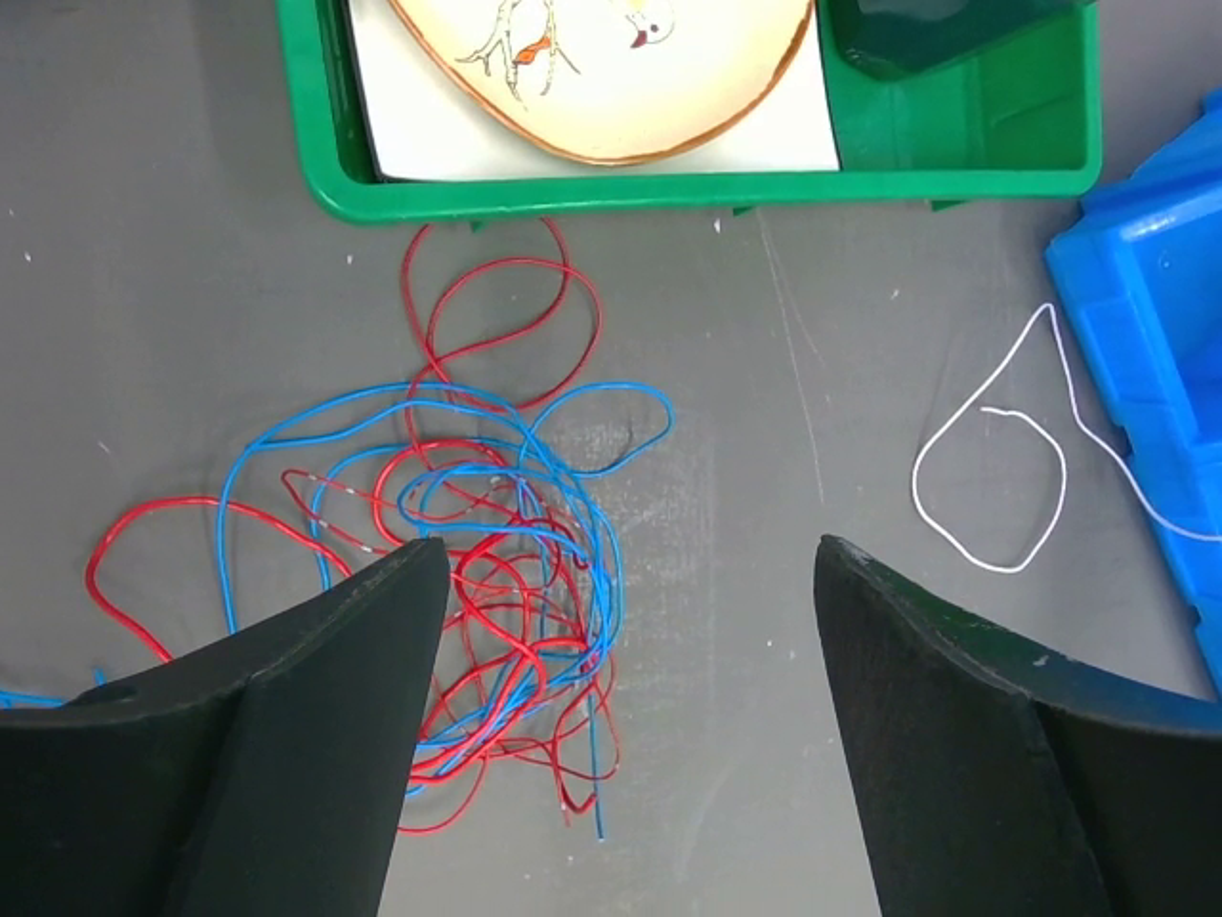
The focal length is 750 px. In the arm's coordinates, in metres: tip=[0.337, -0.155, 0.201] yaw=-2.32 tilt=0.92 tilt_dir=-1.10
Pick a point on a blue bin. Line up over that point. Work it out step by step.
Blue bin: pixel (1138, 362)
Going straight down, the gripper lands at: (452, 497)
Gap right in the picture ≈ 0.373 m
Gap up in the picture ≈ 0.066 m
Picture right, in the arm's axes = (cos(yaw), sin(yaw)) = (cos(-2.32), sin(-2.32)) = (-0.681, -0.732)
Picture up, in the arm's axes = (-sin(yaw), cos(yaw)) = (0.732, -0.681)
Move = gap right × picture right + gap up × picture up = 0.373 × (-0.681, -0.732) + 0.066 × (0.732, -0.681) = (-0.206, -0.318) m
New position = tip + move = (0.337, -0.155) + (-0.206, -0.318) = (0.131, -0.473) m
Distance to move = √((-0.206)² + (-0.318)²) = 0.379 m
Already lined up (within 0.02 m)? 0.379 ≥ 0.02, so no
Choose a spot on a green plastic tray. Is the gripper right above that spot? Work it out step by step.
Green plastic tray: pixel (1003, 123)
Going straight down, the gripper lands at: (452, 497)
Gap right in the picture ≈ 0.291 m
Gap up in the picture ≈ 0.193 m
Picture right, in the arm's axes = (cos(yaw), sin(yaw)) = (cos(-2.32), sin(-2.32)) = (-0.681, -0.732)
Picture up, in the arm's axes = (-sin(yaw), cos(yaw)) = (0.732, -0.681)
Move = gap right × picture right + gap up × picture up = 0.291 × (-0.681, -0.732) + 0.193 × (0.732, -0.681) = (-0.057, -0.344) m
New position = tip + move = (0.337, -0.155) + (-0.057, -0.344) = (0.280, -0.499) m
Distance to move = √((-0.057)² + (-0.344)²) = 0.349 m
Lined up (within 0.02 m)? 0.349 ≥ 0.02, so no
